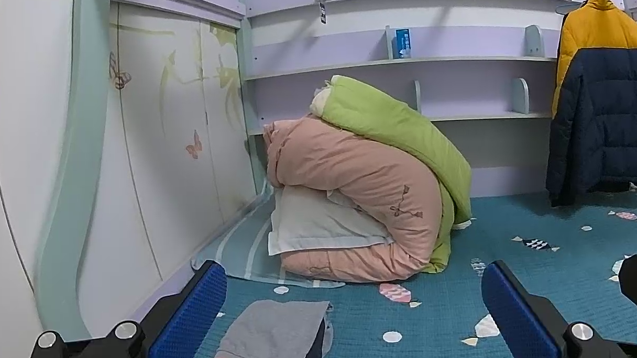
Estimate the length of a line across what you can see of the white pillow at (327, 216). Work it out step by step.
Physical size ≈ 16.4 cm
Opposite edges: (325, 192), (330, 249)
Apparent size = √((330 - 325)² + (249 - 192)²) = 57 px
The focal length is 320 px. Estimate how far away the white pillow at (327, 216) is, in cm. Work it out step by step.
Distance = focal length × physical size / apparent size = 320 × 16.4 / 57 = 92.1 cm
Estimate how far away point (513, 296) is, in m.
0.087
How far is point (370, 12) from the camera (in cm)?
127.4
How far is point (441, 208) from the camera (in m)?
0.891
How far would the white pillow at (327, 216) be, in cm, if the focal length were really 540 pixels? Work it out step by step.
Distance = focal length × physical size / apparent size = 540 × 16.4 / 57 = 155.4 cm
